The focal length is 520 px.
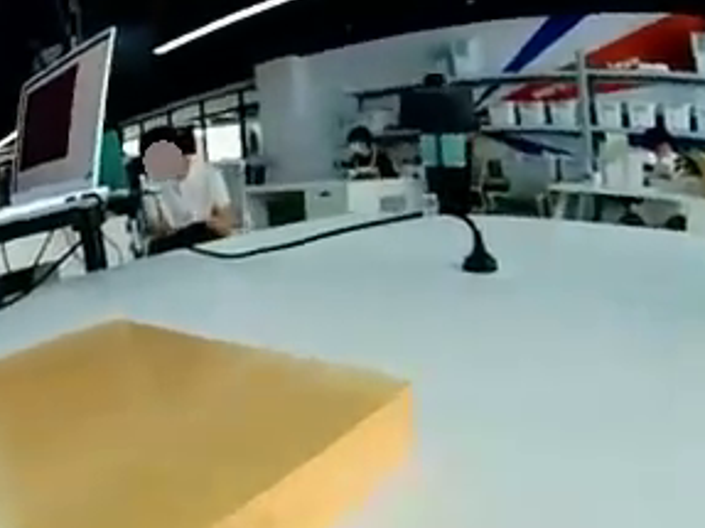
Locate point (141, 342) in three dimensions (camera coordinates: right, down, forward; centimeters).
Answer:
(-11.5, 4.1, 26.3)

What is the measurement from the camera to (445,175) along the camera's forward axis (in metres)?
4.669

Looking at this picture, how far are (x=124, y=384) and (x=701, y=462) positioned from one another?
0.831ft

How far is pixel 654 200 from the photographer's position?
2.975 metres

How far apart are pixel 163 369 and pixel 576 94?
18.505 feet

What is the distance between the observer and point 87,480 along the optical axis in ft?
0.435

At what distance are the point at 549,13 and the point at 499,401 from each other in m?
5.928

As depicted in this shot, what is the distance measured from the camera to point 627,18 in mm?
4631

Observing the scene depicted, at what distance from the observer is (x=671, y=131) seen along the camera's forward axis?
14.265 feet

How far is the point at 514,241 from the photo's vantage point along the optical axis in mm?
735

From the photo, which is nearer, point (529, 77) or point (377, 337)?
point (377, 337)

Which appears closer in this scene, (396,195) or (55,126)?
(55,126)

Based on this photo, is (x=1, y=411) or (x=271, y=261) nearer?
(x=1, y=411)

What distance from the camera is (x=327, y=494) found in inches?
5.94

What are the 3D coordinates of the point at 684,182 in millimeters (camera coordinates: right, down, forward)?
(2227, -629, 2944)

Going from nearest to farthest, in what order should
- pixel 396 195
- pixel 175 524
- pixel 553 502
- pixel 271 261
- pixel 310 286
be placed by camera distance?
1. pixel 175 524
2. pixel 553 502
3. pixel 310 286
4. pixel 271 261
5. pixel 396 195

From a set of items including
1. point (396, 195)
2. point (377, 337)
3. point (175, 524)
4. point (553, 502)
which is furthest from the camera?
point (396, 195)

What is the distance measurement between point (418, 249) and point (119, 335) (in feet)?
1.573

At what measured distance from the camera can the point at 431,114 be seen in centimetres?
480.6

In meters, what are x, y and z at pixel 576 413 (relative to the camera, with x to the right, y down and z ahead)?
(0.107, 0.066, 0.221)

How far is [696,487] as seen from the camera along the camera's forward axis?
0.154 meters

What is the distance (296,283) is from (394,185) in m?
3.998

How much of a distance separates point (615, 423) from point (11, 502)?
0.241m
